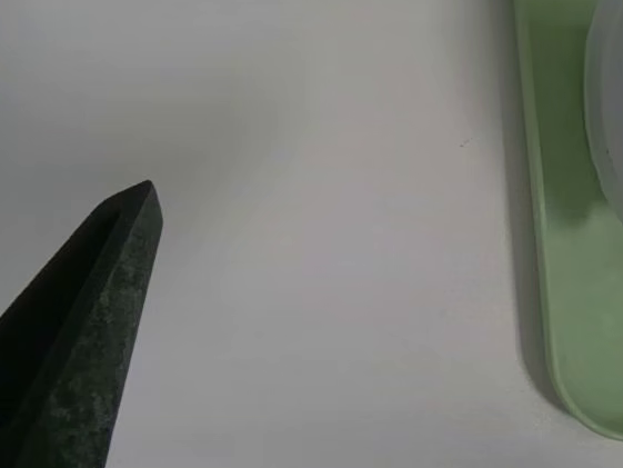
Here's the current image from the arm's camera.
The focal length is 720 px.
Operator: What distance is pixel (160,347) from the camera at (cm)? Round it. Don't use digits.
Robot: twenty-seven centimetres
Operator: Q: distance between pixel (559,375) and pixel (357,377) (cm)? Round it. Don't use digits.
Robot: eight centimetres
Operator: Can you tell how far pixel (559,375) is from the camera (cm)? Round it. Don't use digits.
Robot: twenty-six centimetres
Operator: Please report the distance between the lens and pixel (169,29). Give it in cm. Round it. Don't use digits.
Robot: twenty-seven centimetres
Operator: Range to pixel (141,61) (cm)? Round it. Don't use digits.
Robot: twenty-seven centimetres
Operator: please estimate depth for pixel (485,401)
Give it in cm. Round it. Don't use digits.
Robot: twenty-seven centimetres
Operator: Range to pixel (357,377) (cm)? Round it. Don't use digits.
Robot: twenty-seven centimetres
